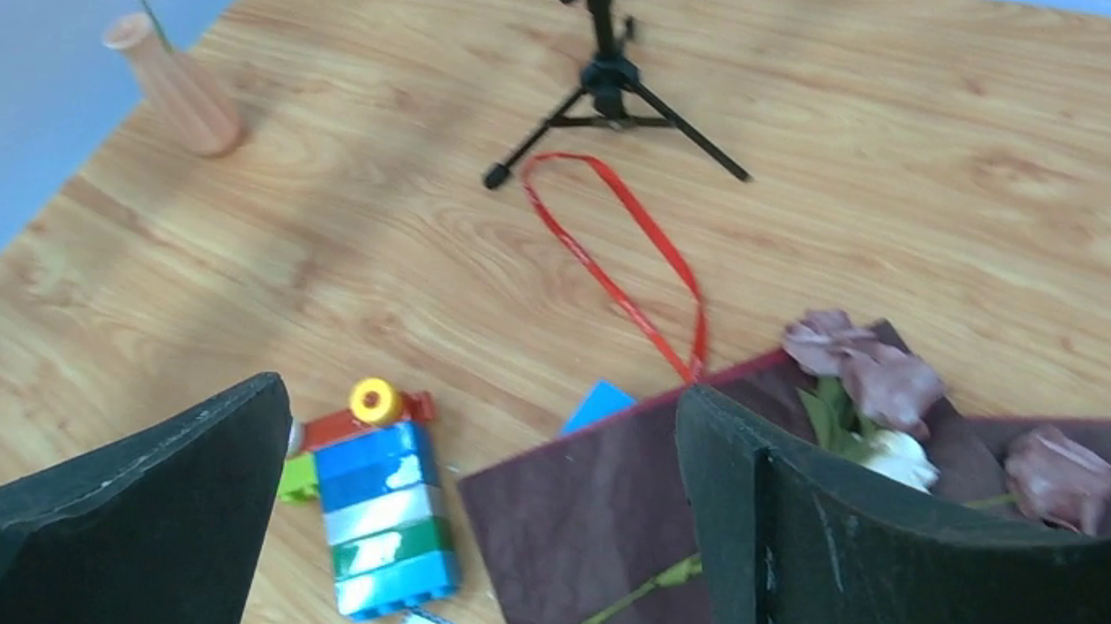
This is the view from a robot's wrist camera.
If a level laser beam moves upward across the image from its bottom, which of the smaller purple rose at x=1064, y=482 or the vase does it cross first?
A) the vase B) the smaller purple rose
B
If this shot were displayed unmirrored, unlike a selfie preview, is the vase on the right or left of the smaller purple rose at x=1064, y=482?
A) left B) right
A
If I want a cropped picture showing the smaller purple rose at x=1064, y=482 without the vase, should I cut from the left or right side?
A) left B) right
A
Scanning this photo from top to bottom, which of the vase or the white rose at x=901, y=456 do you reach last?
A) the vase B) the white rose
B
